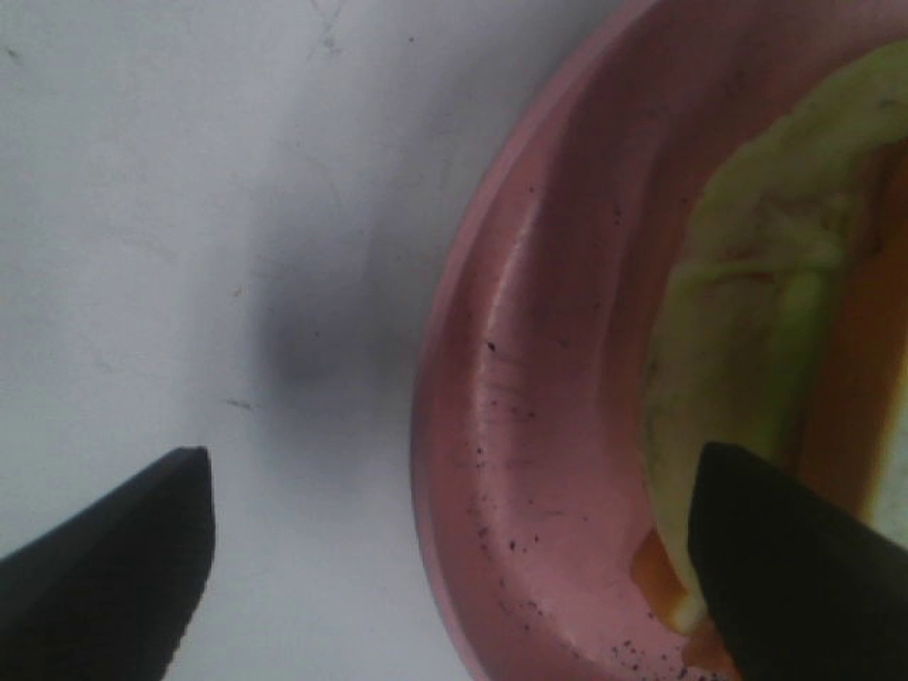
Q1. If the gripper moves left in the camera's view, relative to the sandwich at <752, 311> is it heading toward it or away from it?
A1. away from it

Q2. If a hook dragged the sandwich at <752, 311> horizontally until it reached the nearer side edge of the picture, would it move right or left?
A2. right

